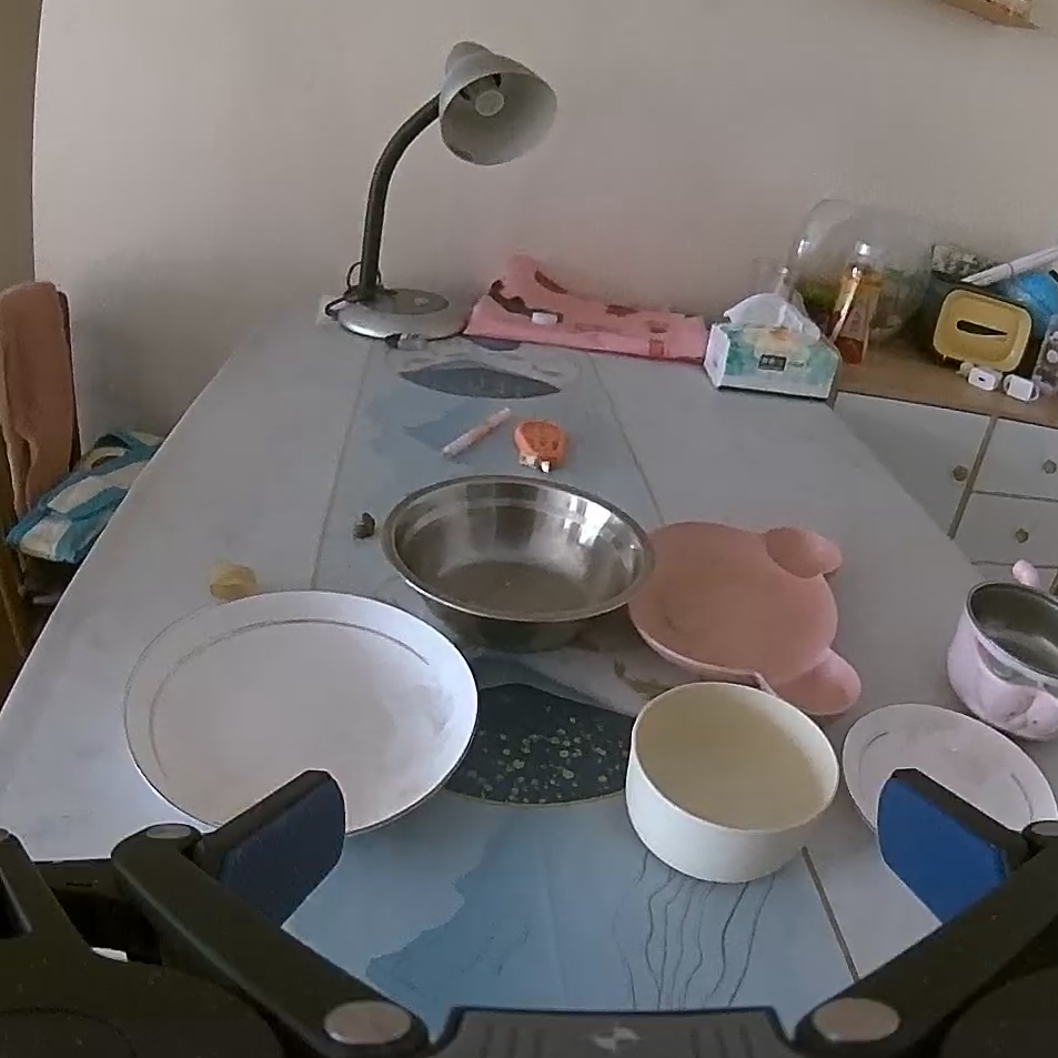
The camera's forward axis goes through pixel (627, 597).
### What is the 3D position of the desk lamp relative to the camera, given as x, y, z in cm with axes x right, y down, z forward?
(-14.1, -56.6, 88.2)

